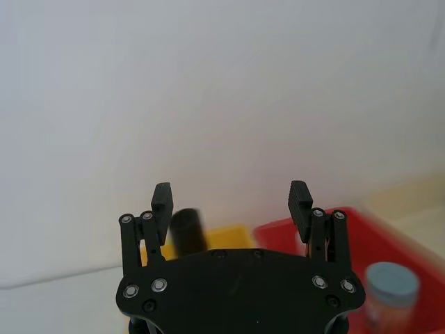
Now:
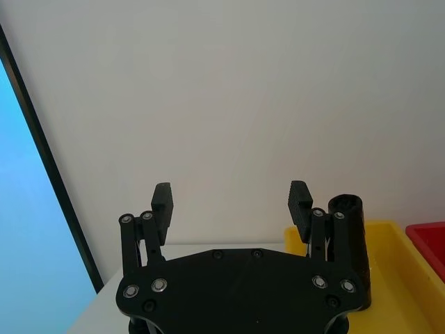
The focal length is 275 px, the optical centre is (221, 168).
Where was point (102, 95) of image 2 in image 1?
out of view
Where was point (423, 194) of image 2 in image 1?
[267, 198]
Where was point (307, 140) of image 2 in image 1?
[155, 151]
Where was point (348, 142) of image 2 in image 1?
[196, 152]
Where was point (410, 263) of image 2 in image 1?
hidden
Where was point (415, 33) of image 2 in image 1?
[247, 48]
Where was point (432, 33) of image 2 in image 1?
[260, 51]
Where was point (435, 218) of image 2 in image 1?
[279, 218]
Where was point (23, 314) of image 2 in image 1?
out of view
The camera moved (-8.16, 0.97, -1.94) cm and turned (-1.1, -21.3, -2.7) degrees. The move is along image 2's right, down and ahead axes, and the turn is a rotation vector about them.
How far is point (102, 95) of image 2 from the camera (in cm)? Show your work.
Same point in image 1: out of view, so can't triangulate
Estimated depth ≈ 48.7 cm
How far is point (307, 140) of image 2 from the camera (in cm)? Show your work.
Same point in image 1: (155, 151)
Lens distortion: small
Corrected for the turn = (155, 151) rotated by (1.1, 21.3, 2.7) degrees = (260, 145)
Parallax in x = 260 - 307 = -47 px
Pixels from centre = 260 - 221 = 39 px
Depth = (focal length × move right - pixels from centre × move ahead) / parallax = (275 × (-8.16) - 39 × (-1.94)) / (-47) = (-2244 - (-75.66)) / (-47) = -2168.34 / (-47) = 46.1 cm
